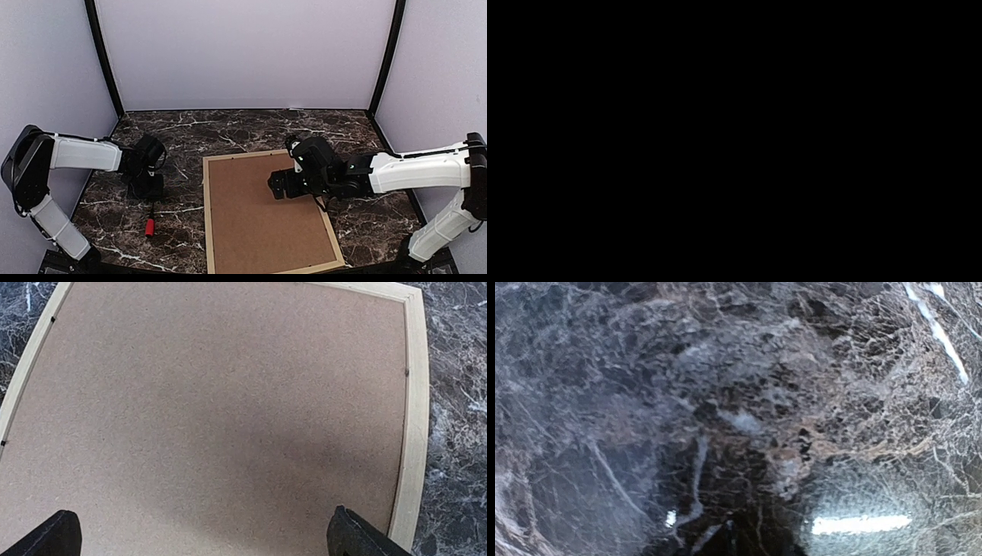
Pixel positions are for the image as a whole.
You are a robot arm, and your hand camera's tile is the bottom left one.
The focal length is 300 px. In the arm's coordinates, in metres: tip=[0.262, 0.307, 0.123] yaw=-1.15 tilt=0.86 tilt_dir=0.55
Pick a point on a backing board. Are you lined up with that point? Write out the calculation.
Backing board: at (211, 386)
Spot straight below the gripper: (226, 516)
Offset right in the image: about -0.008 m
Offset up in the image: about 0.089 m
Image right, in the arm's axes = (cos(yaw), sin(yaw)) = (cos(-1.15), sin(-1.15)) = (0.408, -0.913)
Image up, in the arm's axes = (-sin(yaw), cos(yaw)) = (0.913, 0.408)
Move = offset right * image right + offset up * image up = -0.008 * (0.408, -0.913) + 0.089 * (0.913, 0.408) = (0.078, 0.044) m
Target = tip + move = (0.262, 0.307) + (0.078, 0.044) = (0.340, 0.351) m
Length of the move = sqrt(0.078^2 + 0.044^2) = 0.090 m
Lined up (within 0.02 m)? 0.090 >= 0.02, so no
